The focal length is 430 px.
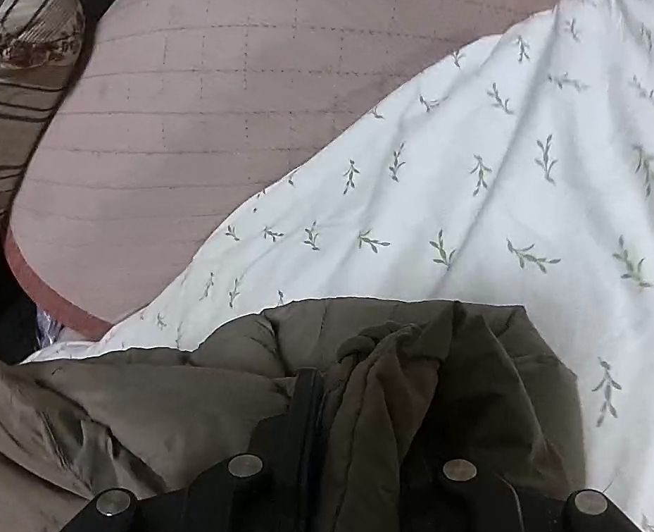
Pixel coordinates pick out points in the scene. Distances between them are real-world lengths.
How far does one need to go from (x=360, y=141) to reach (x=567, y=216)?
0.16 meters

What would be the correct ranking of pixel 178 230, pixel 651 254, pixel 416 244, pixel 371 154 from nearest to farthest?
pixel 651 254
pixel 416 244
pixel 371 154
pixel 178 230

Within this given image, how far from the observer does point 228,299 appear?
33.4cm

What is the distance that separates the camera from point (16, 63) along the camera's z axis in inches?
10.83

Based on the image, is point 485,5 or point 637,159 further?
point 485,5

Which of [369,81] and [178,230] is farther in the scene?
[178,230]

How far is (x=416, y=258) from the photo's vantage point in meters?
0.23

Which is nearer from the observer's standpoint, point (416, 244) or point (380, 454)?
point (380, 454)

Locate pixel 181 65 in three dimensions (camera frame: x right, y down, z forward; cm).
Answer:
(-11.5, -15.6, 29.9)

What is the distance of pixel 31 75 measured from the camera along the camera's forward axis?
0.30 meters

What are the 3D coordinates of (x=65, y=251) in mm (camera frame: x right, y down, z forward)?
(-279, -16, 402)

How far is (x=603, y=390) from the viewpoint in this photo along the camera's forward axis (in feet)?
0.47

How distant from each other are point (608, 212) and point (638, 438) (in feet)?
0.34

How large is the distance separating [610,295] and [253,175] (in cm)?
27.9

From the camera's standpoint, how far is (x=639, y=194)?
0.535 feet

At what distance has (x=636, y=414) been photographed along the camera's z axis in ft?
0.43

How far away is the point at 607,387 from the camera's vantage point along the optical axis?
0.14 meters

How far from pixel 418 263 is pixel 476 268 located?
0.04 m

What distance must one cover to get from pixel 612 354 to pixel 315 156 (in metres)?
0.25

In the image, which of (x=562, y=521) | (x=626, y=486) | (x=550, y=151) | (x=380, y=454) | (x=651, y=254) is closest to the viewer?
(x=562, y=521)

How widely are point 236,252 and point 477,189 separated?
0.21 m

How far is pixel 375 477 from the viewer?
0.08 meters

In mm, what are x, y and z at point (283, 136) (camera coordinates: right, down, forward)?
(-35, -101, 329)
